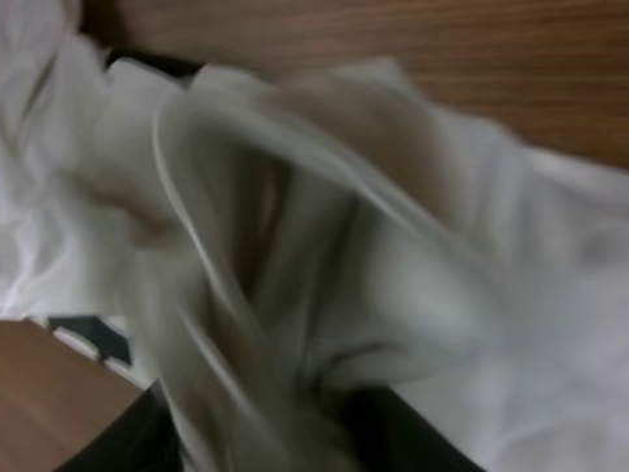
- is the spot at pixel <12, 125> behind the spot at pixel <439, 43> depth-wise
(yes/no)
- Yes.
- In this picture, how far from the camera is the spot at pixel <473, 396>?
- About 16.8 cm from the camera.
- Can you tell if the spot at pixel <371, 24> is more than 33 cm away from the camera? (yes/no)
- No.
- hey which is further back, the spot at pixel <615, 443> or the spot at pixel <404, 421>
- Farther: the spot at pixel <615, 443>
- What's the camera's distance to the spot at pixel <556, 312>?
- Around 15.4 cm.
